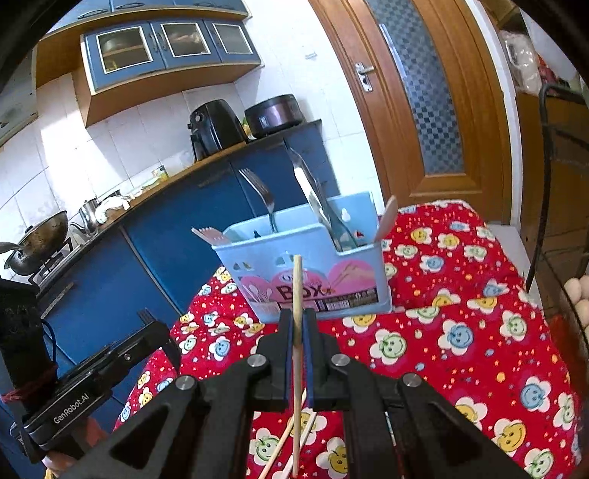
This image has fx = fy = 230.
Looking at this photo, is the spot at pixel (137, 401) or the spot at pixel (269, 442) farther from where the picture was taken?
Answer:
the spot at pixel (137, 401)
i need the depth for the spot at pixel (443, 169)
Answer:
43.2 inches
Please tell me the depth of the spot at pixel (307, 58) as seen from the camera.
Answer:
43.5 inches
